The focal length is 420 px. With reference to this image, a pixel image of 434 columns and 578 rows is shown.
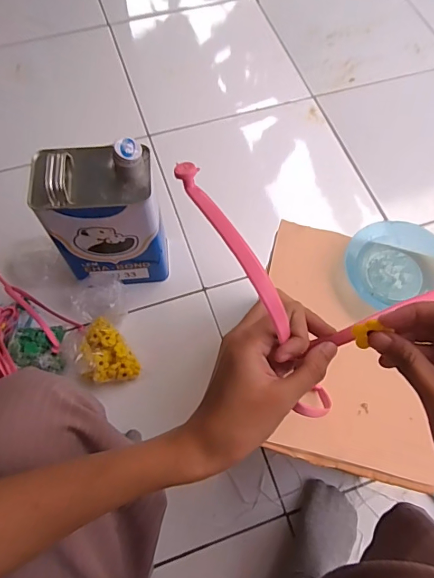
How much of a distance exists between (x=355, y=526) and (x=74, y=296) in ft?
1.878

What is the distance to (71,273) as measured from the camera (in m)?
0.728

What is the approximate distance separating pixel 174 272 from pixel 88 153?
0.262 metres

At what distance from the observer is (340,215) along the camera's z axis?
0.867m

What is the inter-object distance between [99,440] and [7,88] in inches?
37.12

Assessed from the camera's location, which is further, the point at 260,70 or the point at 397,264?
the point at 260,70

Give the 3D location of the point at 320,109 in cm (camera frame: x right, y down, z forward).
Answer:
(23.4, -40.5, 96.0)

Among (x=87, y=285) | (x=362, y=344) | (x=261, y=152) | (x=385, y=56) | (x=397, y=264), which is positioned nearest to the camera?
(x=362, y=344)

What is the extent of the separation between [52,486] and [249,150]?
821 mm

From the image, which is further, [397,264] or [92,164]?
[92,164]

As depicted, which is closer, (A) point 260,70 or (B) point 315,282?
(B) point 315,282

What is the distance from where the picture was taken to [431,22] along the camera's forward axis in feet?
3.662

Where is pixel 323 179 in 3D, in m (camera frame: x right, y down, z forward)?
(0.225, -0.231, 0.890)

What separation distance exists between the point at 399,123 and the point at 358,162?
131mm

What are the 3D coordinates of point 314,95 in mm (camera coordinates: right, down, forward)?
(225, -445, 976)

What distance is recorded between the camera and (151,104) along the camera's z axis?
3.139ft

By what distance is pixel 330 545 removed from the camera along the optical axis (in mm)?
568

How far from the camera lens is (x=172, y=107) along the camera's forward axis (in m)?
0.953

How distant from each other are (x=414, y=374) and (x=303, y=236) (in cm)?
33.5

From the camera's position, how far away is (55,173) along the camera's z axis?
56.9 centimetres

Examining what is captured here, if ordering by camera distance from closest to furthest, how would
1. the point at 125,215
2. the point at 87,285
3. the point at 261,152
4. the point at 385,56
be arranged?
the point at 125,215 → the point at 87,285 → the point at 261,152 → the point at 385,56

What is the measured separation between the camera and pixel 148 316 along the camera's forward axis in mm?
768

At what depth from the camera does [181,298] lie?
790 millimetres
